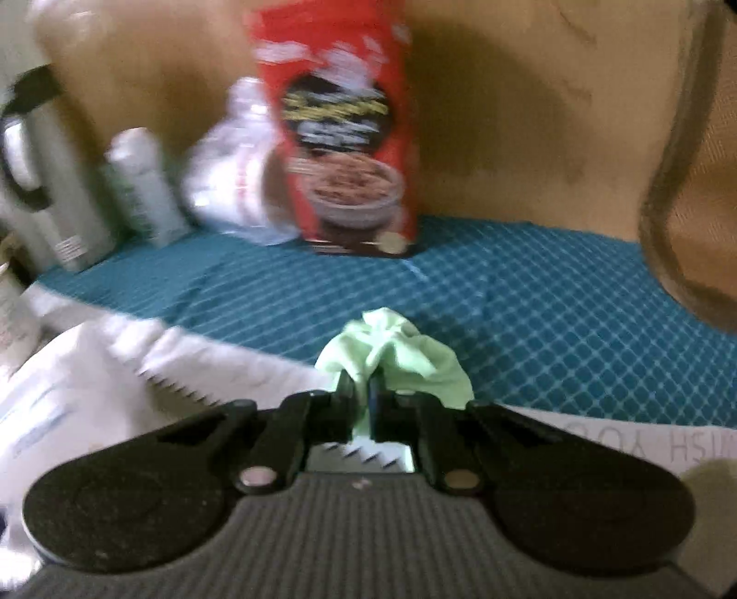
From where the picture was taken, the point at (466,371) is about sixteen centimetres away.
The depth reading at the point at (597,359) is sixteen centimetres.
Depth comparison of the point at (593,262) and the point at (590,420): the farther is the point at (593,262).
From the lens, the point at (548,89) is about twenty-one centimetres away.
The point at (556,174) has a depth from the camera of twenty-six centimetres.
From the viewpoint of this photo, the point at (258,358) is eighteen centimetres away.
